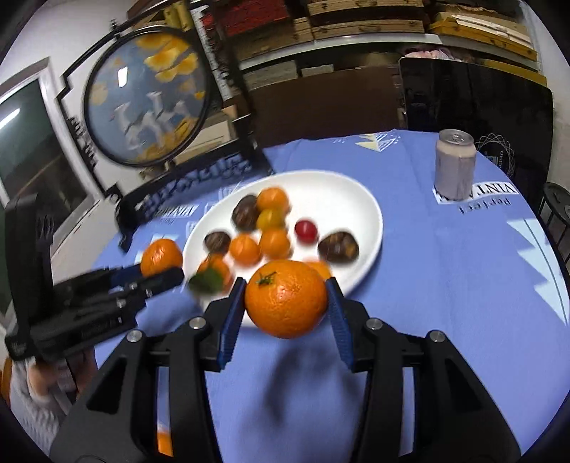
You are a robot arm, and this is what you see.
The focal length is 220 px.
The can near (456, 164) sits 21.1 centimetres from the camera.
The blue tablecloth near (445, 285) is at a depth of 16.9 centimetres.
The picture puts point (466, 280) at a depth of 16.1 centimetres.
From the lens, the red tomato near (306, 230) is about 25.1 centimetres away.
Point (408, 120) has a depth from the camera of 76.3 centimetres.
Out of point (178, 216) and point (265, 100), closest to the camera is point (178, 216).
